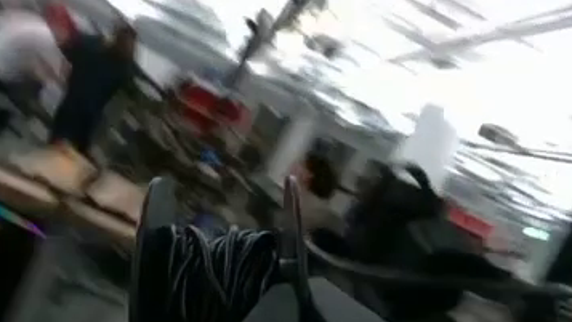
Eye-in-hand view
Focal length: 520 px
Q: What's the camera's distance to the surface at <84, 249>? (in m)
A: 2.25 m
Q: What's the distance to the surface at <447, 252> from the camera position? (in m)
A: 0.32 m
Q: Check whether the distance from the camera to the surface at <451, 298> is below 0.1 m. True or false?
A: false
Q: Does the camera see the surface at <15, 236> from a shorter distance than the surface at <193, 250>? True or false?
A: false
Q: How much distance lies between the surface at <15, 236> and the surface at <193, 250>, point to point? (in m)
A: 2.43 m
Q: For the surface at <72, 223> and the surface at <48, 162>, which is farther from the camera?
A: the surface at <48, 162>
